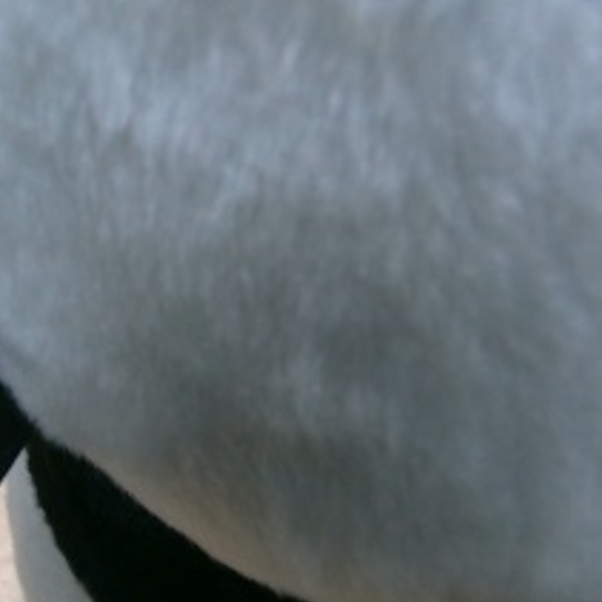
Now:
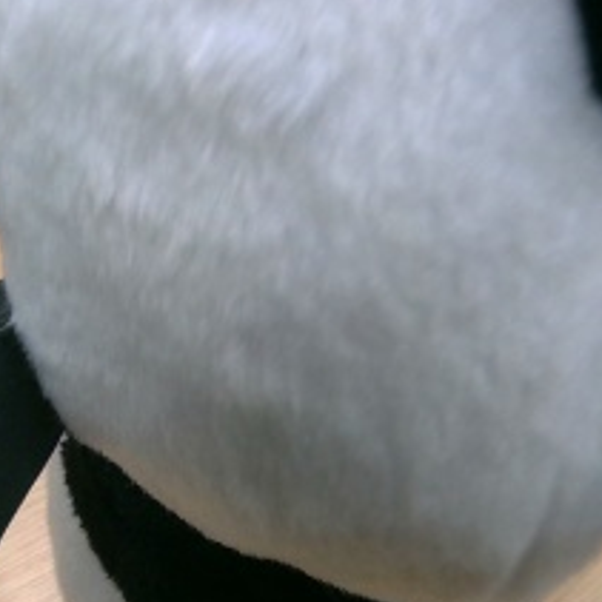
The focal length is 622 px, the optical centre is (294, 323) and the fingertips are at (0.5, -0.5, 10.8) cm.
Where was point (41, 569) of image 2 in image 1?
[3, 573]
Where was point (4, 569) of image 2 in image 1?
out of view
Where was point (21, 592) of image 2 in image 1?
out of view
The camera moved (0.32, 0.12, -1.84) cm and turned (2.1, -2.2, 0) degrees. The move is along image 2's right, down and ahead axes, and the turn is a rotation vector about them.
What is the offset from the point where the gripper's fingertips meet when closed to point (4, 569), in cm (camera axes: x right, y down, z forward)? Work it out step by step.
In image 1: out of view, so can't triangulate
Depth ≈ 21.0 cm
Right of the camera = (x − centre x) × depth ÷ focal length = (4 − 294) × 21.0 ÷ 622 = -9.8 cm
Down from the camera = (y − centre y) × depth ÷ focal length = (569 − 323) × 21.0 ÷ 622 = 8.3 cm
From the fingertips = (right, down, depth) − fingertips = (-9.8, 8.3, 21.0) − (0.5, -0.5, 10.8) = (-10.3, 8.8, 10.2) cm
Is that point where the fingertips would close? no
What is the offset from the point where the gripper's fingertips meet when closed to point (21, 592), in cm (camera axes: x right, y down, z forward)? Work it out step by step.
In image 1: out of view, so can't triangulate
Depth ≈ 20.5 cm
Right of the camera ≈ -9.1 cm
Down from the camera ≈ 9.0 cm
From the fingertips = (right, down, depth) − fingertips = (-9.1, 9.0, 20.5) − (0.5, -0.5, 10.8) = (-9.6, 9.5, 9.7) cm
Is that point where the fingertips would close? no
